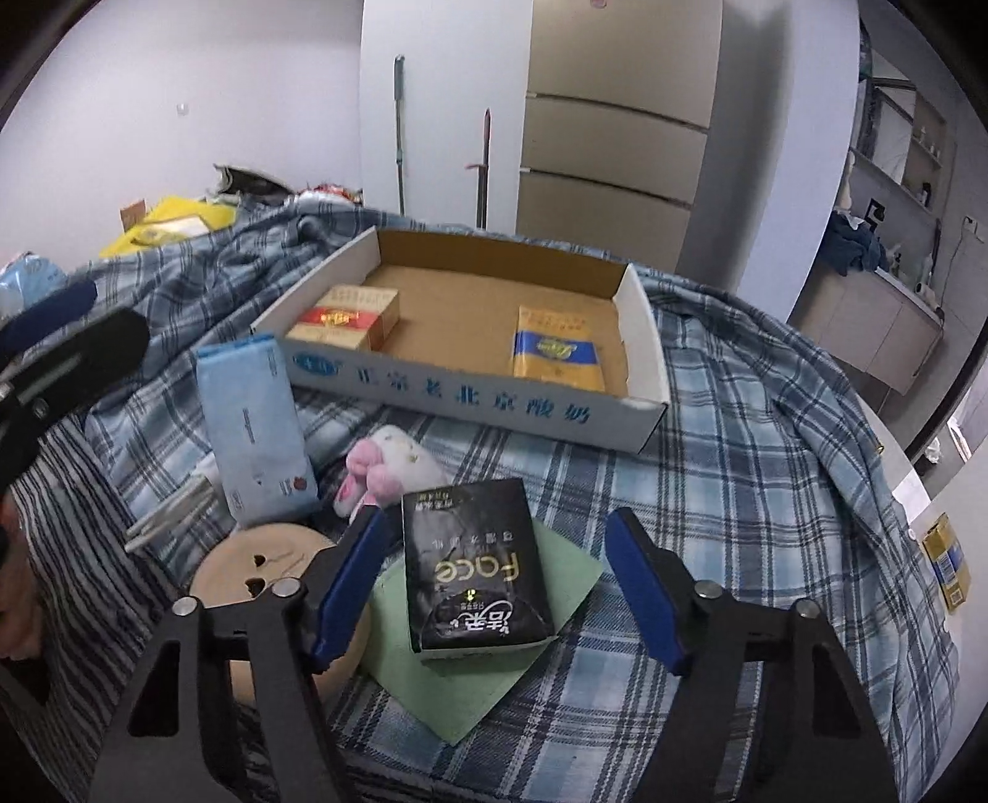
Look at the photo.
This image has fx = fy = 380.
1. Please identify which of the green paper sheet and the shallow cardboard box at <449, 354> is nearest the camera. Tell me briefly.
Closer: the green paper sheet
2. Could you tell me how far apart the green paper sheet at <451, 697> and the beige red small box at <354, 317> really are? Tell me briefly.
Roughly 21.9cm in a straight line.
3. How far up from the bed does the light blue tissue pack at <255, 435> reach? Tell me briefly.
It stands 6.9cm high.
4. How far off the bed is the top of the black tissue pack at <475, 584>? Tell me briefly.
Its top is 3.3cm up.
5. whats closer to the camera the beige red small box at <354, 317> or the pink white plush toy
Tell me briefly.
The pink white plush toy is nearer.
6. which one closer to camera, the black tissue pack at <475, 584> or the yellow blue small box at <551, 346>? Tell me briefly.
Going with the black tissue pack.
